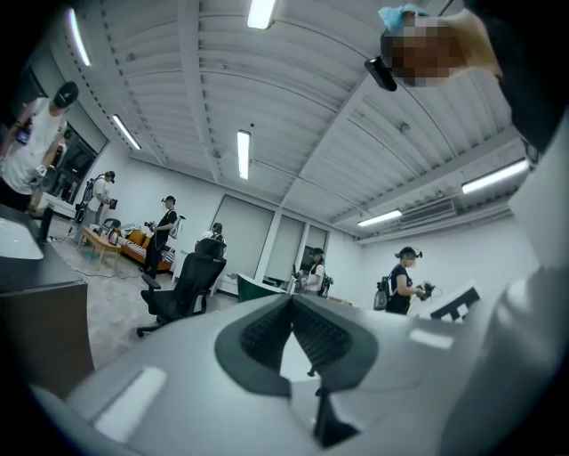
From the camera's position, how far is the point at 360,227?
3.85m

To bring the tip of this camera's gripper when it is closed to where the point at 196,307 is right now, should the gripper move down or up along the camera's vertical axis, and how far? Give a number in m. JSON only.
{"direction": "down", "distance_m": 0.619}

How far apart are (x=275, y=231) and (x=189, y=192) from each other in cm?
259.3

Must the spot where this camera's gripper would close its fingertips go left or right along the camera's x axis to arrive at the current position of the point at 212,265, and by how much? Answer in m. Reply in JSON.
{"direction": "left", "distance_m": 0.653}

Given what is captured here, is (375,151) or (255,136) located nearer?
(375,151)

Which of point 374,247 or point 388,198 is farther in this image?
point 374,247

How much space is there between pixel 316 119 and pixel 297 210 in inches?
96.76

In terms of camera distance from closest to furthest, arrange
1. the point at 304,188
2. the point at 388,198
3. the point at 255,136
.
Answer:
the point at 255,136 → the point at 388,198 → the point at 304,188

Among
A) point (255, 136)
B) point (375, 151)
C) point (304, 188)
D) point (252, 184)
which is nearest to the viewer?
point (375, 151)

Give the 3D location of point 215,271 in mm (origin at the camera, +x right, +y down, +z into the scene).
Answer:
(-660, 398, 1103)

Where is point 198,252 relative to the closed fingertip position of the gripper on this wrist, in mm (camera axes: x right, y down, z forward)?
(-689, 137, 794)

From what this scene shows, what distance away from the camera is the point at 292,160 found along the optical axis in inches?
87.31

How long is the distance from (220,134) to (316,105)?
165.5 cm

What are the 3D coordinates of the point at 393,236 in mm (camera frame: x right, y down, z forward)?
(2732, 233, 2955)

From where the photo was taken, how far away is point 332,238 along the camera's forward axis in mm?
4016

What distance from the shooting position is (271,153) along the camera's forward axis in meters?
2.16

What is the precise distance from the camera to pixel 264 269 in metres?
3.31

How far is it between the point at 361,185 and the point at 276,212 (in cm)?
228.3

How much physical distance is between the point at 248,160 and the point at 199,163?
178.1cm

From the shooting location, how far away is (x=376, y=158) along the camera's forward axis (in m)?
1.67

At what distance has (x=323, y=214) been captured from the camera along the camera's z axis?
3866 mm

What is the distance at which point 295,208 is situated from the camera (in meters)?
3.69

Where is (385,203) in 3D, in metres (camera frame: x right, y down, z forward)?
(1.920, -0.474, 2.288)

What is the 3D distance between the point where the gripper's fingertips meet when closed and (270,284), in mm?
3597

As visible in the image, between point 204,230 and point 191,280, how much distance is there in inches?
102.65

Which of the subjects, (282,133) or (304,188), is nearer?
(282,133)

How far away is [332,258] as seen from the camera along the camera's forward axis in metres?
3.86
